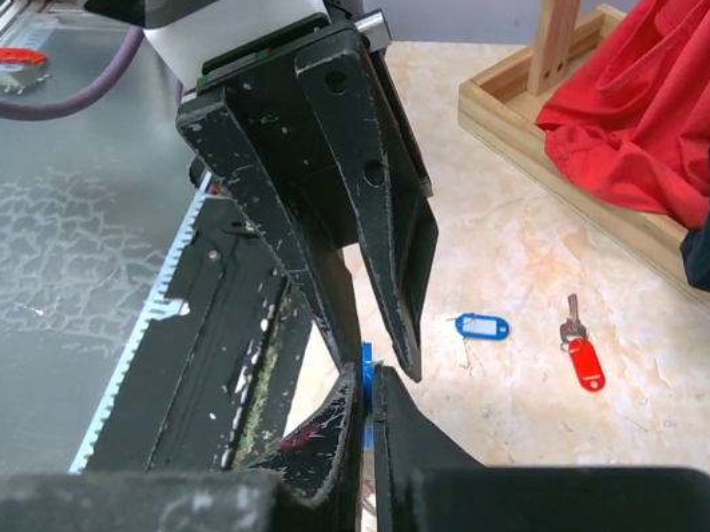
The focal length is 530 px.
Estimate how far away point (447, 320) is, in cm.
48.2
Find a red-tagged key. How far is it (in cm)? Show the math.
Position in the image: (584, 361)
Opposite edges: (577, 338), (596, 391)
Size in the image = √((596 − 577)² + (391 − 338)²) = 56 px
Physical size ≈ 4.8 cm
Depth = focal length × physical size ÷ size in the image = 530 × 4.8 ÷ 56 = 45.4 cm
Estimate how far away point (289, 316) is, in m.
0.51
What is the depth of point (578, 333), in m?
0.46
